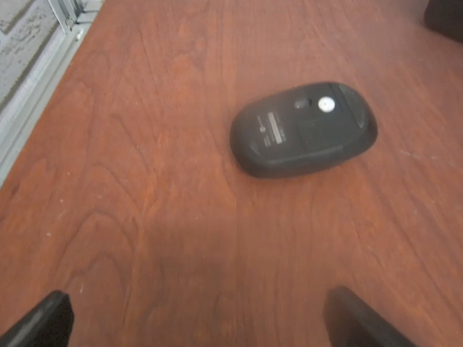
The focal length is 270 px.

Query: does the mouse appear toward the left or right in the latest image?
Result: Right.
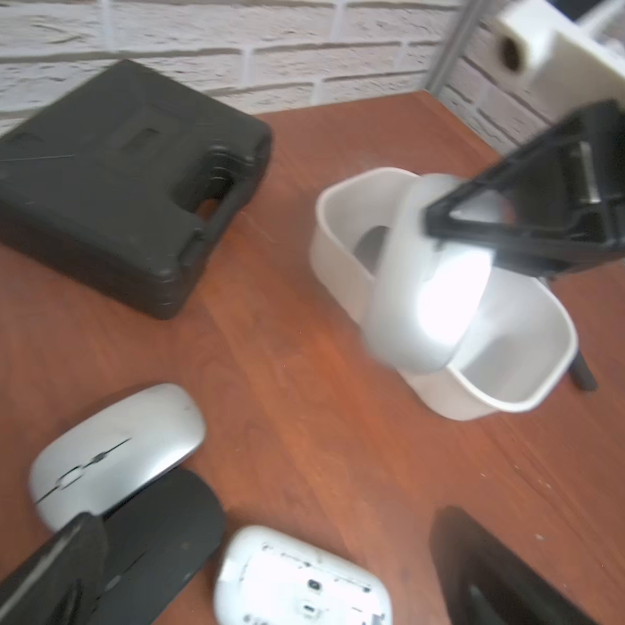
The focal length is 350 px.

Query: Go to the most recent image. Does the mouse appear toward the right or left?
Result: Left.
